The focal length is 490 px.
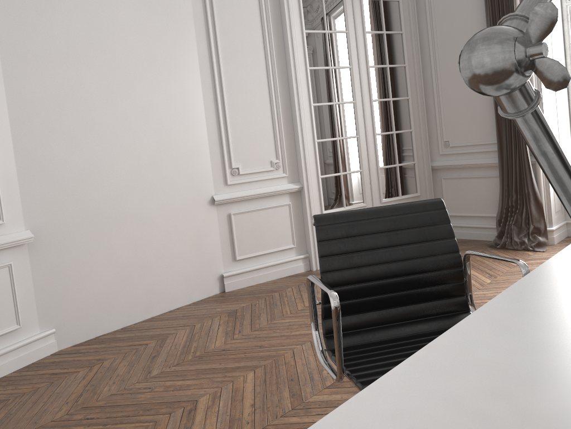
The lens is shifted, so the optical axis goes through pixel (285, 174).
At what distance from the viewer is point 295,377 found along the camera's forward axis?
2490 millimetres

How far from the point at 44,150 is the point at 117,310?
1.22m

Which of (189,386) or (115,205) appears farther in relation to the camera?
(115,205)

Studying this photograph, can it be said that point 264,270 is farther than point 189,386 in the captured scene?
Yes

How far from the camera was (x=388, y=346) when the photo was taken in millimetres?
1525

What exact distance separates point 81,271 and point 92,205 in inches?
17.6

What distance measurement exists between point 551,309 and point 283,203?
3414 mm

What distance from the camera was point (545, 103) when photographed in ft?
14.6

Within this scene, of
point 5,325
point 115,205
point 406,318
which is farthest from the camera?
point 115,205

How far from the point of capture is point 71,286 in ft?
10.8

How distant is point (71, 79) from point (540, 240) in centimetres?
401

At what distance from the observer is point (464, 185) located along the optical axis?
5039 mm

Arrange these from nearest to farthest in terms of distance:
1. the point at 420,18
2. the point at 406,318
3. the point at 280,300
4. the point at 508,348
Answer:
the point at 508,348 → the point at 406,318 → the point at 280,300 → the point at 420,18

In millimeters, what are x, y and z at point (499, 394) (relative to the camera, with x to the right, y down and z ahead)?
(331, 340, 763)

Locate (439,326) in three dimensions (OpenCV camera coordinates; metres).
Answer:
(0.51, 0.50, 1.63)

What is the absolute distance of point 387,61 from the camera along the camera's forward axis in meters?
4.93

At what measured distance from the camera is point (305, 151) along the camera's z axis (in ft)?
14.6

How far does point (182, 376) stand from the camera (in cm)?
264

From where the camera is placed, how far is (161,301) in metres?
3.75

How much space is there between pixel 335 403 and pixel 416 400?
5.17 ft

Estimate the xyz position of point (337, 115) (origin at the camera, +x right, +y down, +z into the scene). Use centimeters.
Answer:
(49, -56, 466)

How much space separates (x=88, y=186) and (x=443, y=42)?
368 cm

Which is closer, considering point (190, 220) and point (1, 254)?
point (1, 254)
